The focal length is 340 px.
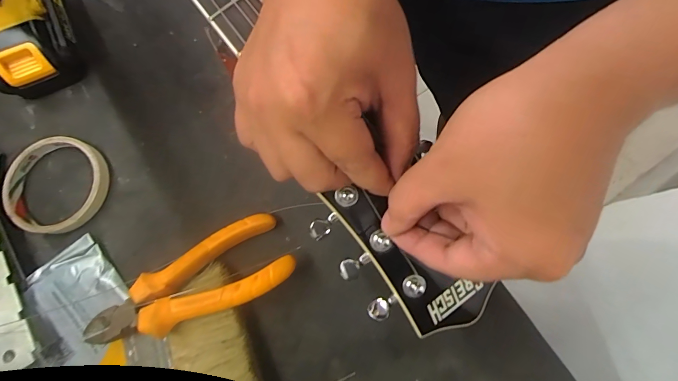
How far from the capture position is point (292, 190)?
0.297 m

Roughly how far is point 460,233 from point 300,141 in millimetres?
101

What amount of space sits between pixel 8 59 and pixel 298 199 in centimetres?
27.4

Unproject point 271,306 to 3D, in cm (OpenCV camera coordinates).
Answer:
(-5.5, 9.5, 28.1)

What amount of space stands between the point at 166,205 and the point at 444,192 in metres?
0.245

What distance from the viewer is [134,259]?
0.289 metres

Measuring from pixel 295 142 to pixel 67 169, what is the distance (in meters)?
0.274

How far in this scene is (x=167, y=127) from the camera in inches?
12.56

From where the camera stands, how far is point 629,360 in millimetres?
381

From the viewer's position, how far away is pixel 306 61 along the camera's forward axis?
0.137 metres

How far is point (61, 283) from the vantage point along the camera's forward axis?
11.15 inches

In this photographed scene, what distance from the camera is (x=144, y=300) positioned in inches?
9.89

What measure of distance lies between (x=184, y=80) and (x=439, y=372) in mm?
340

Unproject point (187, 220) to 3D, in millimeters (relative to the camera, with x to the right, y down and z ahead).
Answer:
(-131, 26, 297)

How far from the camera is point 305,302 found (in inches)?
11.00

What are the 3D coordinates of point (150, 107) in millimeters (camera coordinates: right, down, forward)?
(-179, -78, 325)

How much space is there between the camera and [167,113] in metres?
0.321

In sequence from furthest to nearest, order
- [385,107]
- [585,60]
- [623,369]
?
[623,369], [385,107], [585,60]

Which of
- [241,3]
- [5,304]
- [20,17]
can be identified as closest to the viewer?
[241,3]

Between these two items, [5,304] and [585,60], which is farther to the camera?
[5,304]

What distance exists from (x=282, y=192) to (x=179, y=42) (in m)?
0.186

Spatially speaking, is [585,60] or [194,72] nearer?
[585,60]
